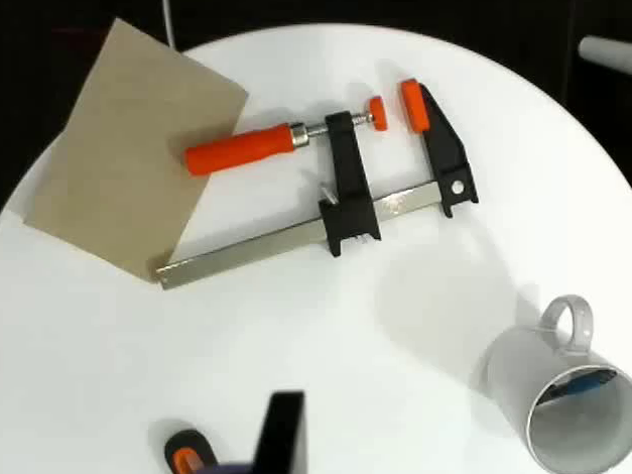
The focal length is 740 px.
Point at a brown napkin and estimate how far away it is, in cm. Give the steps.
Pixel: (118, 193)
Edges: (87, 252), (182, 56)
Size in the image = sqrt((182 - 87)**2 + (252 - 56)**2) = 218 px
Actual size ~ 16.2 cm
Depth = focal length * actual size / size in the image = 740 * 16.2 / 218 = 55.0 cm
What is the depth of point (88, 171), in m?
0.55
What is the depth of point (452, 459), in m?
0.67
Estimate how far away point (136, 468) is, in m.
0.62
